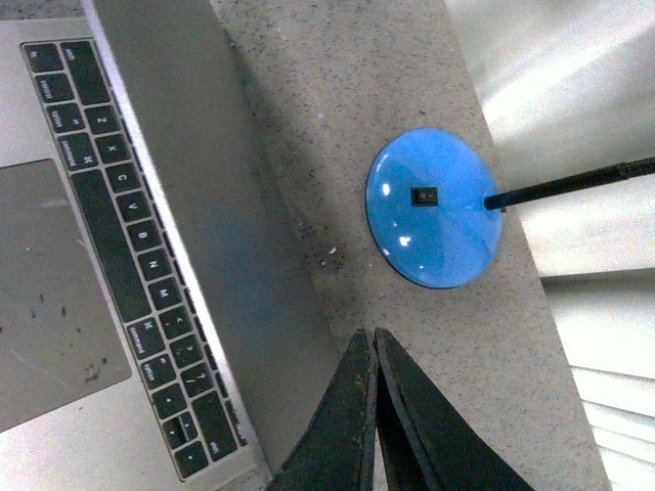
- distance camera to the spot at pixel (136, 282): 10 inches
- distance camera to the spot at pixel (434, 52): 15 inches
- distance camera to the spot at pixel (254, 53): 12 inches
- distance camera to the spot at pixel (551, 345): 15 inches
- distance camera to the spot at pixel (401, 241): 13 inches
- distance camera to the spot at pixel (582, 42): 12 inches
